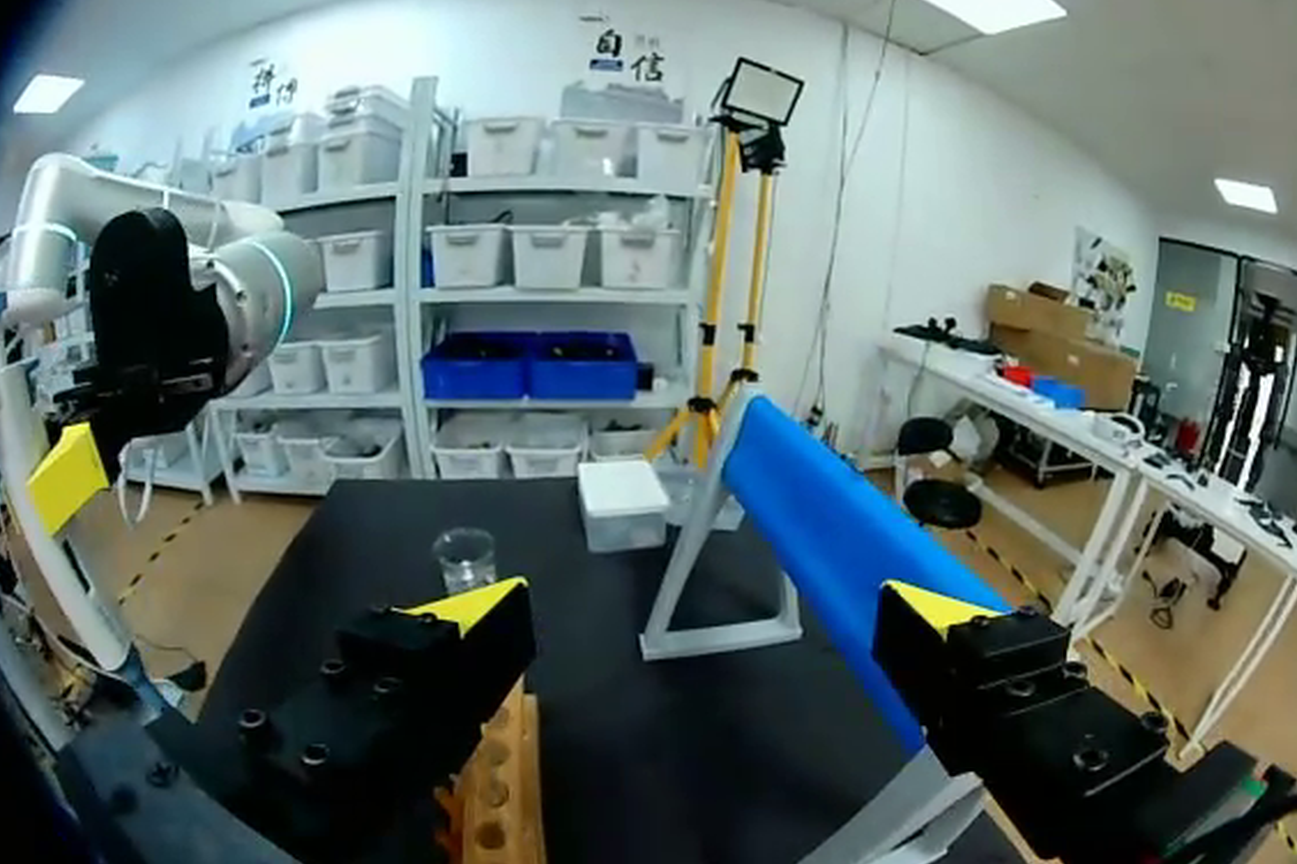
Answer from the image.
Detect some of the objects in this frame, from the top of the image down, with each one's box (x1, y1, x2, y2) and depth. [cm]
1. white storage bin: [463, 118, 544, 177]; 144.1 cm
2. white storage bin: [318, 118, 403, 191]; 127.4 cm
3. white storage bin: [551, 120, 631, 177]; 156.7 cm
4. white storage bin: [636, 124, 707, 194]; 164.6 cm
5. white storage bin: [426, 223, 507, 288]; 153.4 cm
6. white storage bin: [509, 226, 590, 290]; 158.3 cm
7. white storage bin: [601, 228, 680, 288]; 168.4 cm
8. white storage bin: [318, 230, 392, 293]; 145.9 cm
9. cardboard box: [986, 286, 1092, 339]; 268.4 cm
10. blue storage bin: [530, 332, 638, 401]; 172.5 cm
11. blue storage bin: [422, 332, 532, 401]; 163.5 cm
12. white plastic box: [318, 332, 396, 394]; 156.1 cm
13. white storage bin: [267, 341, 325, 394]; 147.9 cm
14. white storage bin: [431, 412, 514, 479]; 192.8 cm
15. black stool: [894, 417, 981, 530]; 162.6 cm
16. white storage bin: [323, 419, 405, 479]; 178.9 cm
17. white storage bin: [578, 461, 668, 553]; 58.6 cm
18. clear glass cup: [433, 528, 498, 597]; 44.6 cm

